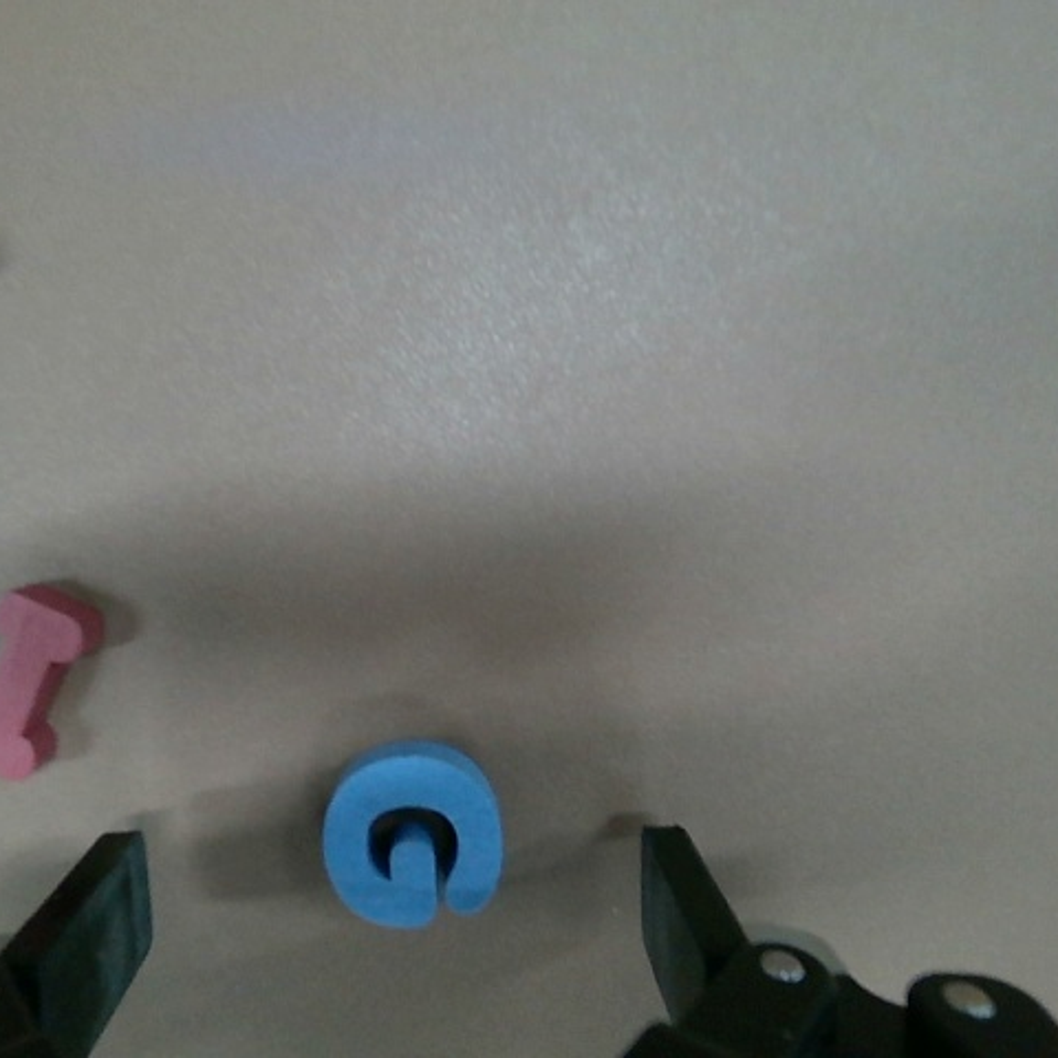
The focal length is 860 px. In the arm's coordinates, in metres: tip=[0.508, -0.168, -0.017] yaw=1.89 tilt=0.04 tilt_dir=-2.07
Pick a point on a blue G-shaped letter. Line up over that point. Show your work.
Blue G-shaped letter: pixel (411, 832)
Going straight down, the gripper lands at: (395, 843)
Error right in the image ≈ 0.004 m
Error up in the image ≈ 0.008 m
Image right, in the arm's axes = (cos(yaw), sin(yaw)) = (cos(1.89), sin(1.89)) = (-0.314, 0.949)
Image up, in the arm's axes = (-sin(yaw), cos(yaw)) = (-0.949, -0.314)
Move = error right * image right + error up * image up = 0.004 * (-0.314, 0.949) + 0.008 * (-0.949, -0.314) = (-0.009, 0.001) m
Goal = tip + move = (0.508, -0.168) + (-0.009, 0.001) = (0.499, -0.167) m
Length of the move = sqrt((-0.009)^2 + 0.001^2) = 0.009 m
Lined up before the move (within 0.02 m)? 0.009 < 0.02, so yes
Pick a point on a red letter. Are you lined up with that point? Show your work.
Red letter: pixel (23, 682)
Going straight down, the gripper lands at: (395, 843)
Error right in the image ≈ -0.062 m
Error up in the image ≈ 0.036 m
Image right, in the arm's axes = (cos(yaw), sin(yaw)) = (cos(1.89), sin(1.89)) = (-0.314, 0.949)
Image up, in the arm's axes = (-sin(yaw), cos(yaw)) = (-0.949, -0.314)
Move = error right * image right + error up * image up = -0.062 * (-0.314, 0.949) + 0.036 * (-0.949, -0.314) = (-0.015, -0.070) m
Goal = tip + move = (0.508, -0.168) + (-0.015, -0.070) = (0.493, -0.238) m
Length of the move = sqrt((-0.015)^2 + (-0.070)^2) = 0.072 m
Lined up (within 0.02 m)? 0.072 >= 0.02, so no
